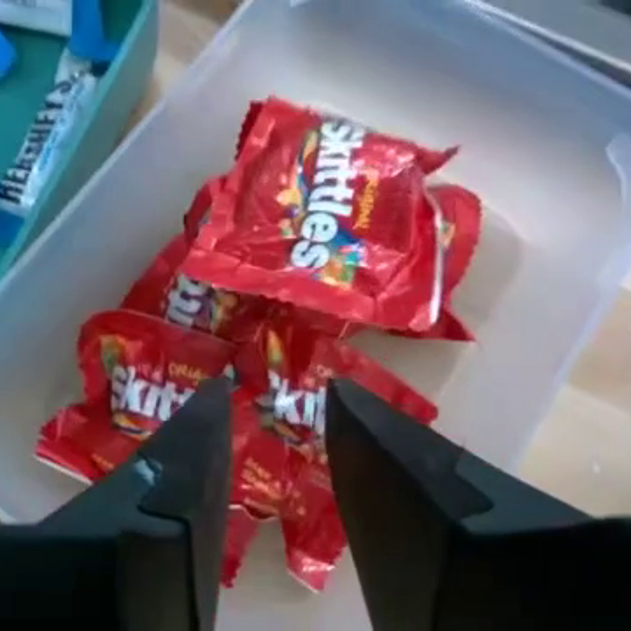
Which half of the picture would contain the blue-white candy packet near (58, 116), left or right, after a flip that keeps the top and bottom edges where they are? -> right
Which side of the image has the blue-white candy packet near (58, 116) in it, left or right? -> left
